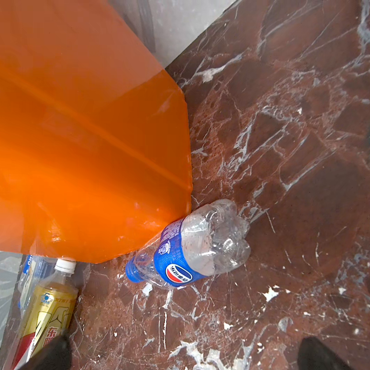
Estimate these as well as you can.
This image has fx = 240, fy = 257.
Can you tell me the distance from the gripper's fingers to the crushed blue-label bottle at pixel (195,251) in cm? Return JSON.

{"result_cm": 11.4}

